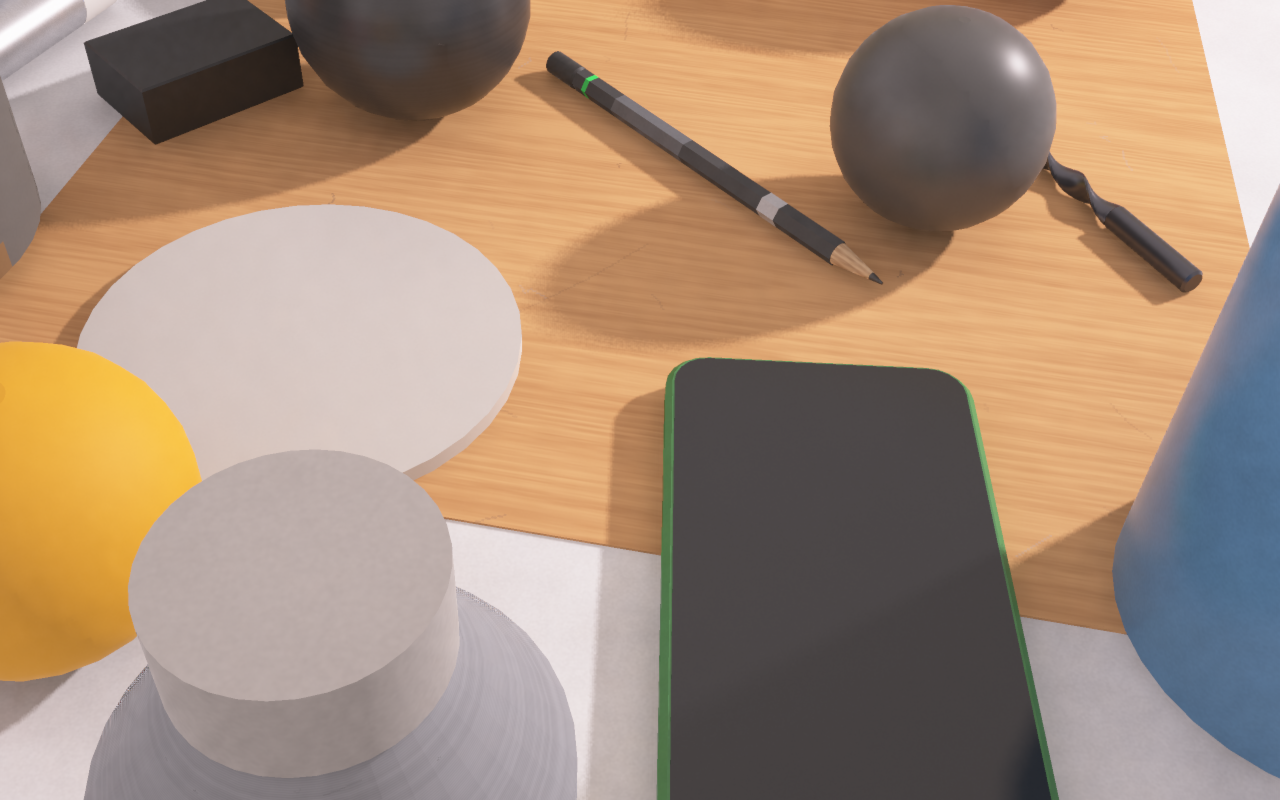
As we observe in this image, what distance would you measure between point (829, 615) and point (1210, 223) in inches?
7.29

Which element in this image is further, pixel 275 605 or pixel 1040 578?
pixel 1040 578

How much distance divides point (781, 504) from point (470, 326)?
0.089 metres

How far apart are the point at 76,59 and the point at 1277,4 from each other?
0.392 meters

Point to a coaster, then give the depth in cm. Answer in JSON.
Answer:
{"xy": [317, 336], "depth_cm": 31.4}

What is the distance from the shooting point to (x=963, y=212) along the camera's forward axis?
334 millimetres

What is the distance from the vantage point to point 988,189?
328mm

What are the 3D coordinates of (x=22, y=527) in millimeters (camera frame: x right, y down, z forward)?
(-99, 20, 216)

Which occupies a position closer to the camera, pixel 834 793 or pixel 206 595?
pixel 206 595

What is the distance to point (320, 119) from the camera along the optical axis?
38.5 cm

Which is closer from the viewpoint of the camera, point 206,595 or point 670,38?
point 206,595

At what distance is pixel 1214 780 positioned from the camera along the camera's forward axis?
24.6 centimetres

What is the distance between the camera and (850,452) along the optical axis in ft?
0.948

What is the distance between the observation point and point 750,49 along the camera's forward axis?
423 millimetres

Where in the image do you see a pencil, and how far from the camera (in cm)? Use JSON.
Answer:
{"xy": [709, 166], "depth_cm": 36.7}

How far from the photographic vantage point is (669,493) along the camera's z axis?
0.279 meters

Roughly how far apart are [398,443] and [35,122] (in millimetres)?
171

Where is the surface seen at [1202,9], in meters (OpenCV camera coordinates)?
(0.190, -0.132, 0.456)

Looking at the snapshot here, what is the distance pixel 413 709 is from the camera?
0.128m
